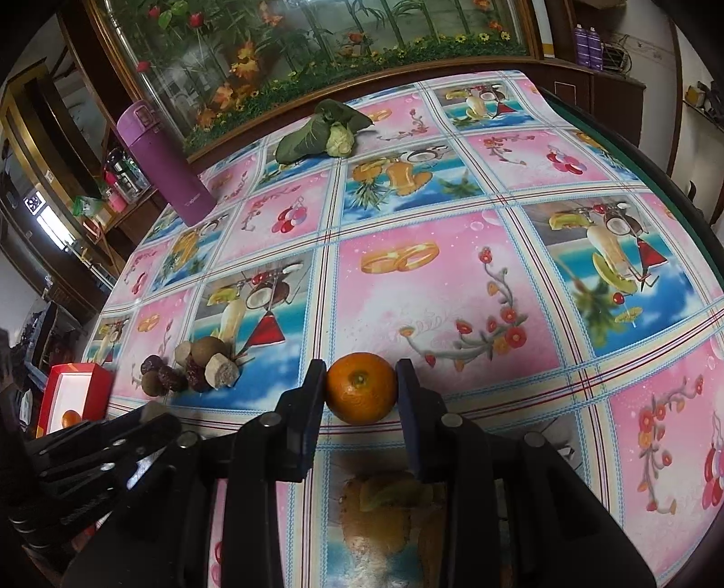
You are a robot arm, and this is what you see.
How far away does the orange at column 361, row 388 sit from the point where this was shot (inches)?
Approximately 4.0 inches.
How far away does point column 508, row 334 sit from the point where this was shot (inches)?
Approximately 5.1 inches.
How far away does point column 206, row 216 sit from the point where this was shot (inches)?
Approximately 14.7 inches.
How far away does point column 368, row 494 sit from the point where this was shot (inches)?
Approximately 4.2 inches.
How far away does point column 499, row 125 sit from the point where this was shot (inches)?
Approximately 10.7 inches.
